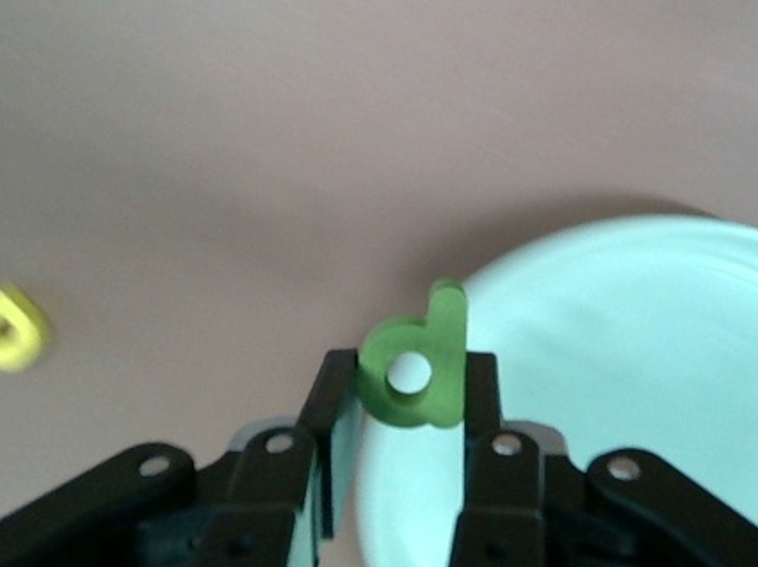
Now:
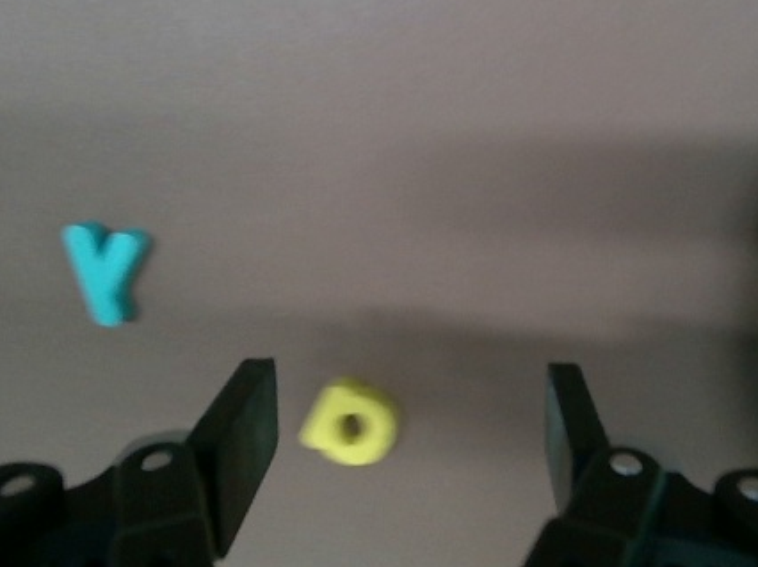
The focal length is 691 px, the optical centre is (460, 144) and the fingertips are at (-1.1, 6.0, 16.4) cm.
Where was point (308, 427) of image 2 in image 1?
out of view
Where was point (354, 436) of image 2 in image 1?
[1, 338]
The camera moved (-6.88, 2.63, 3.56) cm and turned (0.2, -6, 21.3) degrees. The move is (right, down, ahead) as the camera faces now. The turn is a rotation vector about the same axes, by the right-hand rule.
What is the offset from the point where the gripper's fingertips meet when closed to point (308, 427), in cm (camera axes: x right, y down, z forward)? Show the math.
In image 1: out of view, so can't triangulate
Depth by eye ≈ 23.0 cm
Right of the camera = (x − centre x) × depth ÷ focal length = (308 − 460) × 23.0 ÷ 691 = -5.1 cm
Down from the camera = (y − centre y) × depth ÷ focal length = (427 − 144) × 23.0 ÷ 691 = 9.4 cm
From the fingertips = (right, down, depth) − fingertips = (-5.1, 9.4, 23.0) − (-1.1, 6.0, 16.4) = (-4.0, 3.4, 6.6) cm
Between the fingers? no
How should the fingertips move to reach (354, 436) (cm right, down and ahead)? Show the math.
In image 1: (1, 338)
Lens distortion: small
Corrected for the turn = (1, 338) rotated by (-0.2, 6, -21.3) degrees = (191, 463)
Shift in x = 191 − 354 = -163 px
Pixels from centre = 191 − 460 = -269 px
Depth = (focal length × move right − pixels from centre × move ahead) ÷ shift = (691 × (-6.88) − (-269) × 3.56) ÷ (-163) = (-4754.08 − (-957.64)) ÷ (-163) = -3796.44 ÷ (-163) = 23.3 cm
Right of the camera = (x − centre x) × depth ÷ focal length = (354 − 460) × 23.3 ÷ 691 = -3.6 cm
Down from the camera = (y − centre y) × depth ÷ focal length = (436 − 144) × 23.3 ÷ 691 = 9.8 cm
From the fingertips = (right, down, depth) − fingertips = (-3.6, 9.8, 23.3) − (-1.1, 6.0, 16.4) = (-2.5, 3.8, 6.9) cm
Between the fingers? no
